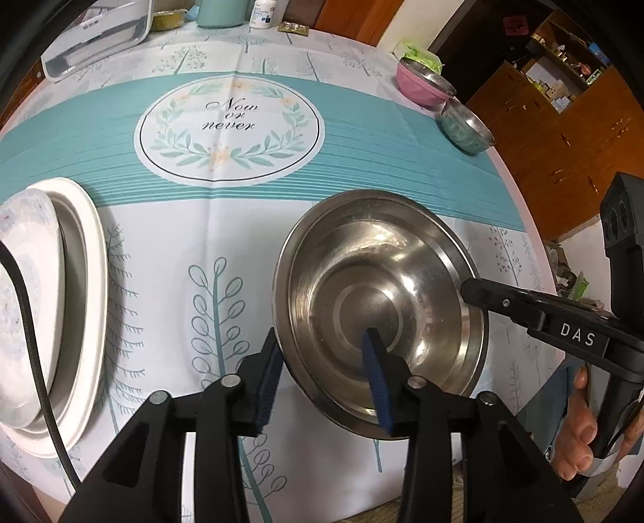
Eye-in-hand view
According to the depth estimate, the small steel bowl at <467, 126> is 285 millimeters from the camera.
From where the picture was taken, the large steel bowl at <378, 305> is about 164 millimeters away.
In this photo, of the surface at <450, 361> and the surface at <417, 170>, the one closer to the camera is the surface at <450, 361>.
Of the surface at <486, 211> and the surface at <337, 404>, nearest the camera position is the surface at <337, 404>.
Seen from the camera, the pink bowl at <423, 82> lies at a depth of 298 millimeters.
